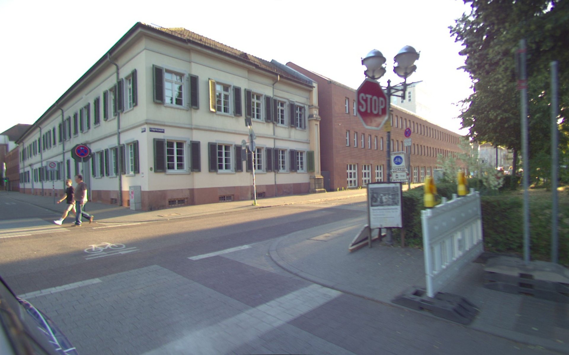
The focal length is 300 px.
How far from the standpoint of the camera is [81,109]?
71.8 feet

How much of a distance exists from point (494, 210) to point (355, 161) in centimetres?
2384

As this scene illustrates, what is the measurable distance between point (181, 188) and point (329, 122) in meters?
15.0

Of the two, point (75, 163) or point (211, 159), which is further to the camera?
point (75, 163)

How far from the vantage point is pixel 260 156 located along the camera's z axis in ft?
66.2

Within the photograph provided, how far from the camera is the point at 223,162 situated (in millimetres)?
20189

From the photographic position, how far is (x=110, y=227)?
9.53 metres

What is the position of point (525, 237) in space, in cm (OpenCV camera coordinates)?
(387, 93, 466)

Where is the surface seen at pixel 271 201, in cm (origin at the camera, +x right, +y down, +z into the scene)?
(-54, 146, 1775)

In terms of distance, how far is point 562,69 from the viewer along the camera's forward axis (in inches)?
166

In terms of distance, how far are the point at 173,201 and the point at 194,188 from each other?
1319 millimetres

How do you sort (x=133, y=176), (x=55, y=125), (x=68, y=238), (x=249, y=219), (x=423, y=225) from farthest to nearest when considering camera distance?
(x=55, y=125)
(x=133, y=176)
(x=249, y=219)
(x=68, y=238)
(x=423, y=225)

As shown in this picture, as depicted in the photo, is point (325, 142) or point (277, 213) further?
point (325, 142)

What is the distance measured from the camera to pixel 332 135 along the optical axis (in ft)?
84.1

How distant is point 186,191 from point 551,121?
64.1 feet

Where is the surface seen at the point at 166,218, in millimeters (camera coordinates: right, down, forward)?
(-4525, 1645, 11790)

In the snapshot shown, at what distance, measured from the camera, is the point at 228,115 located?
1744 cm

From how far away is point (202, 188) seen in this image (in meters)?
16.1

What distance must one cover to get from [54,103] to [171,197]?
65.3 ft

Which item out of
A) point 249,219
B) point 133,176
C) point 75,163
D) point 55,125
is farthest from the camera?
point 55,125

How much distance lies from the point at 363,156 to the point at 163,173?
2068 centimetres

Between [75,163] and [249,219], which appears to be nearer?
[249,219]

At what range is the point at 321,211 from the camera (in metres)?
12.3
